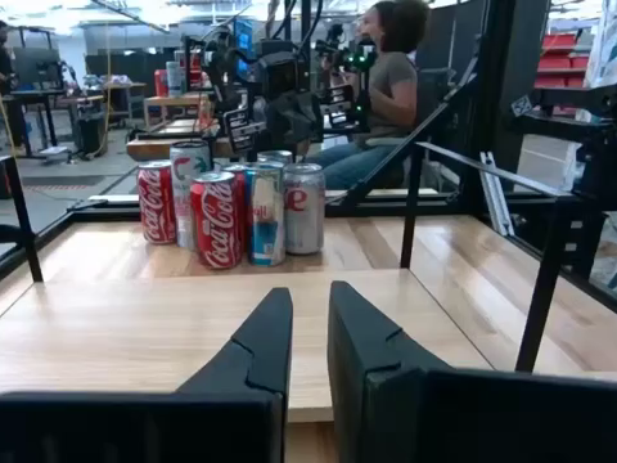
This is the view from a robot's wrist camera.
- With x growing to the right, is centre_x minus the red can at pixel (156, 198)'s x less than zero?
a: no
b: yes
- a
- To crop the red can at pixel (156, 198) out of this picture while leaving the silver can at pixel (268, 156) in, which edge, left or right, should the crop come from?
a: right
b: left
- b
